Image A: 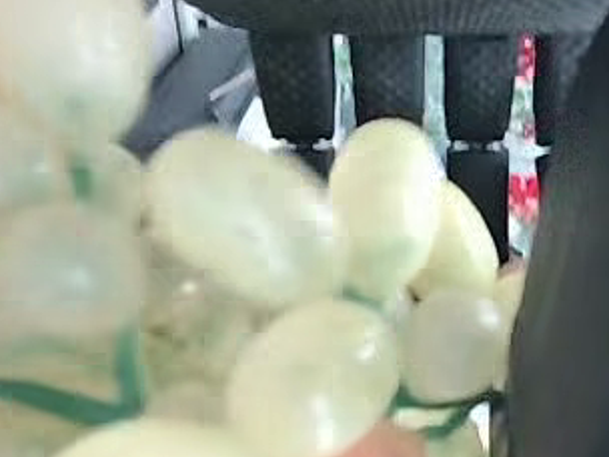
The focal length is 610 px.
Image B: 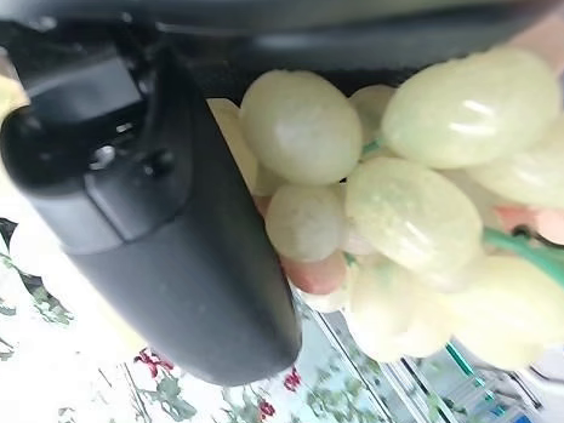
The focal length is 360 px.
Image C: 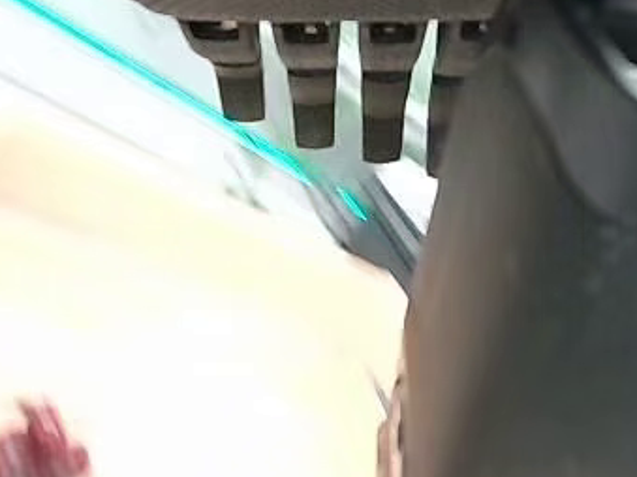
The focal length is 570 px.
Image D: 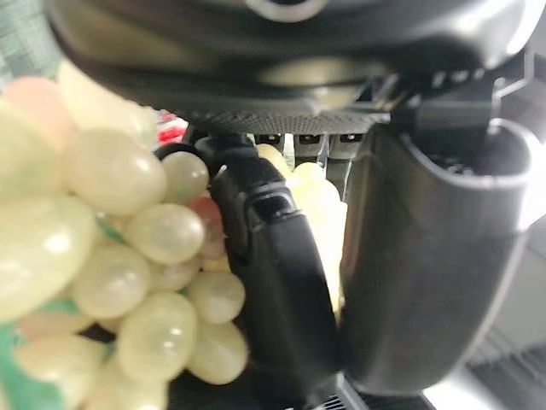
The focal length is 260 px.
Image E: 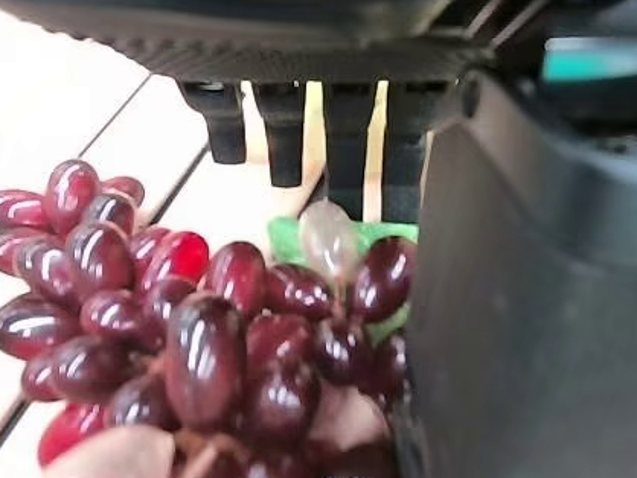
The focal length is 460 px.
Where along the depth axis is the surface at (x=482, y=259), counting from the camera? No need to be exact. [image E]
Around 6 centimetres.
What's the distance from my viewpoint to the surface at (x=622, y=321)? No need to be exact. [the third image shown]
Around 6 centimetres.
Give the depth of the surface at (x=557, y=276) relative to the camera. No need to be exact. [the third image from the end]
Around 6 centimetres.
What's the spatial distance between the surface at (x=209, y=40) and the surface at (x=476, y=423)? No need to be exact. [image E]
Around 7 centimetres.
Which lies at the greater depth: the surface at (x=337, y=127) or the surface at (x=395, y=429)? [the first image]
The surface at (x=337, y=127).
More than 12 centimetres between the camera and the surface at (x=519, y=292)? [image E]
No.
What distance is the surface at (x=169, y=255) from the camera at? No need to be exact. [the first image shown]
Around 10 centimetres.
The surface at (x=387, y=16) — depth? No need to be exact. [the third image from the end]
Around 8 centimetres.
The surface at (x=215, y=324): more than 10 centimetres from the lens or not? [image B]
No.
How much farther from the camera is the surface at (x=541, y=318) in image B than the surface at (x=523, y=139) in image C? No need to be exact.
2 centimetres.
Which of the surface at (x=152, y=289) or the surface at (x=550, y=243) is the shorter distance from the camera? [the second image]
The surface at (x=152, y=289).
